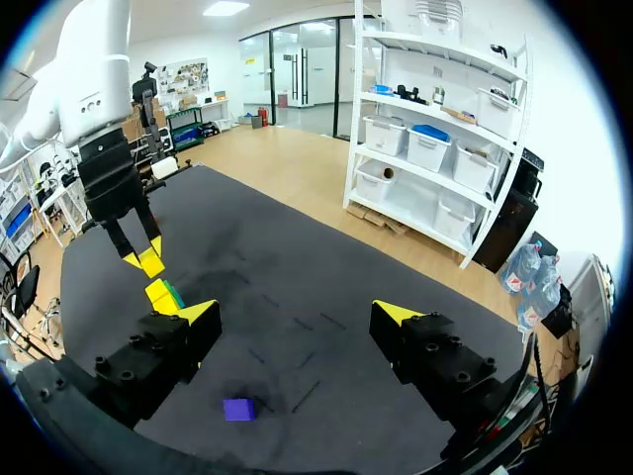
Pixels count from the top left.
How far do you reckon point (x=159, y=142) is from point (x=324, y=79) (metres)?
2.6 metres
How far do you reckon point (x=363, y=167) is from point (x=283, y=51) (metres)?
3.2 metres
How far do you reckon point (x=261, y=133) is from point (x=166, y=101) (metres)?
2.0 metres
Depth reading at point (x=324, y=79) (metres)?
2.7 metres
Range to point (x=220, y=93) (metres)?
3.3 metres
